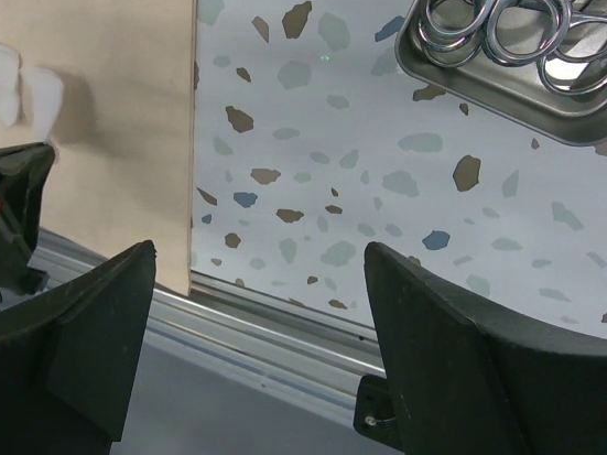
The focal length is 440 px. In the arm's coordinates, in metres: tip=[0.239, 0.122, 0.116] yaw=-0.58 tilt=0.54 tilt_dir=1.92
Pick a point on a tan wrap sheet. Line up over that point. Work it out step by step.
Tan wrap sheet: pixel (91, 2)
Where the gripper would land: (349, 132)
Error right in the picture ≈ -0.162 m
Error up in the picture ≈ 0.056 m
Picture right, in the arm's axes = (cos(yaw), sin(yaw)) = (cos(-0.58), sin(-0.58)) = (0.836, -0.548)
Picture up, in the arm's axes = (-sin(yaw), cos(yaw)) = (0.548, 0.836)
Move = error right · picture right + error up · picture up = -0.162 · (0.836, -0.548) + 0.056 · (0.548, 0.836) = (-0.105, 0.136) m
Target = tip + move = (0.239, 0.122) + (-0.105, 0.136) = (0.134, 0.258) m
Length of the move = √((-0.105)² + 0.136²) = 0.172 m
Lined up before moving (within 0.02 m)? 0.172 ≥ 0.02, so no
